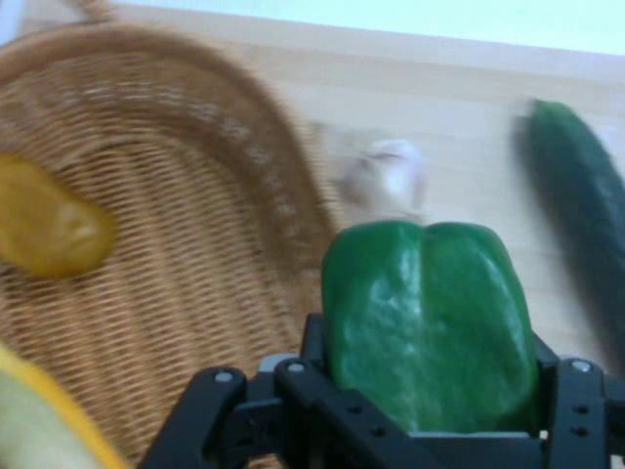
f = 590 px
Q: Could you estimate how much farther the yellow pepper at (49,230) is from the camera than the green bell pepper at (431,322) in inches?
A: 7.7
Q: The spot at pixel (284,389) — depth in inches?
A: 4.9
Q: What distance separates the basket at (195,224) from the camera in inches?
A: 15.0
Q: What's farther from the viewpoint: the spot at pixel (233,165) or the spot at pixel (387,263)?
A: spot at pixel (233,165)
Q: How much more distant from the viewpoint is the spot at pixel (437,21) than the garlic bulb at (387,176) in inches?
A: 2.3
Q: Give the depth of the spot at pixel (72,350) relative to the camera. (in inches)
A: 14.6
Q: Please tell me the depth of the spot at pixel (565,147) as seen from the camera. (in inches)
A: 14.2
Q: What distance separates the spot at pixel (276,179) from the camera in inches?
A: 13.7
